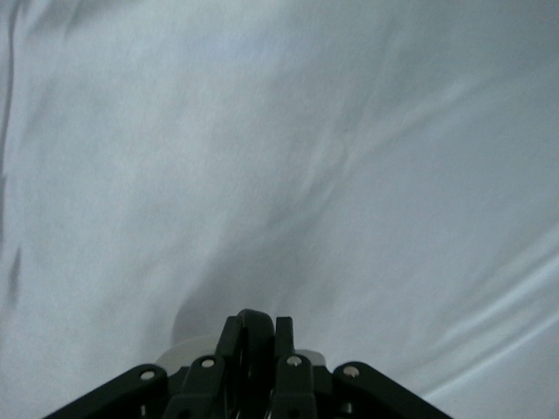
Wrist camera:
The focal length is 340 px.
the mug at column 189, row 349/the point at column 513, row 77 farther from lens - the point at column 513, row 77
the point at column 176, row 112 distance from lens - 19.8 cm
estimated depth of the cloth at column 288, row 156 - 21.4 cm
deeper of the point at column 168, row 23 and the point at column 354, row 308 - the point at column 354, row 308
